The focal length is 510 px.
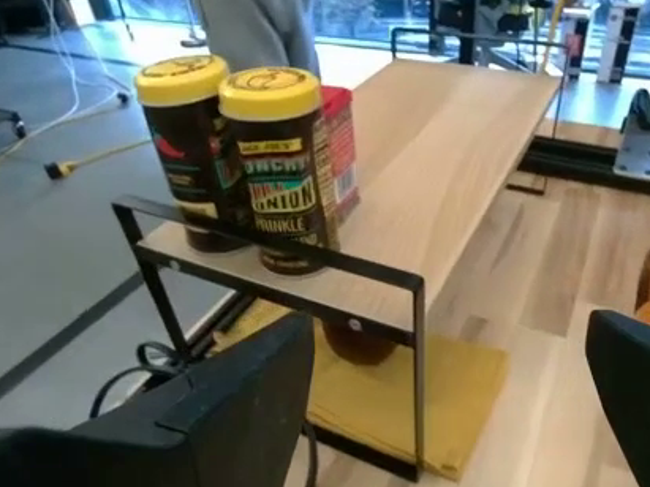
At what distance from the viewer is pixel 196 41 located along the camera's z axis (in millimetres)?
3668

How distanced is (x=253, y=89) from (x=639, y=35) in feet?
11.50

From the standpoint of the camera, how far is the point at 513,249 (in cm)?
53.1

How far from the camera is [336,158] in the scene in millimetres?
315

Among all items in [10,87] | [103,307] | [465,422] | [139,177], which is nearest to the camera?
[465,422]

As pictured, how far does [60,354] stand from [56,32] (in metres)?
3.23

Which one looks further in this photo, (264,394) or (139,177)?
(139,177)

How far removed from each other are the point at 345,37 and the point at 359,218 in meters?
3.42

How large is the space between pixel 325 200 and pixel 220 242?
2.99 inches

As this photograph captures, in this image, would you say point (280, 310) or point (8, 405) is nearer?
point (280, 310)

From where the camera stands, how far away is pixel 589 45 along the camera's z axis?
297.8 cm

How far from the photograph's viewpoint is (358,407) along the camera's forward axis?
1.279 feet

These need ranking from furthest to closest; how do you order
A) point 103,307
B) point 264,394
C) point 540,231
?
point 103,307 > point 540,231 > point 264,394

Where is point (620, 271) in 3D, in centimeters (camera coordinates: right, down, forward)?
(30.0, 2.8, 48.2)

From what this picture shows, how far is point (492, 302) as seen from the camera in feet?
1.55

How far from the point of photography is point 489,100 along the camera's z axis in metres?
0.49

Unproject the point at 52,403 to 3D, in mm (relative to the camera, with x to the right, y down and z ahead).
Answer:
(-703, 422, 1433)

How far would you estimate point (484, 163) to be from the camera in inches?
15.39

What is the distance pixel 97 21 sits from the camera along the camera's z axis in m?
4.18

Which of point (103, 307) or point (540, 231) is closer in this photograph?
point (540, 231)

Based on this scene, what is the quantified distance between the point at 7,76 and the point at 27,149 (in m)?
1.24

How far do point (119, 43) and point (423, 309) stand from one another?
416.2cm

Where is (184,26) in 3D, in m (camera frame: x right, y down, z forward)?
(-1.020, -1.607, 3.974)
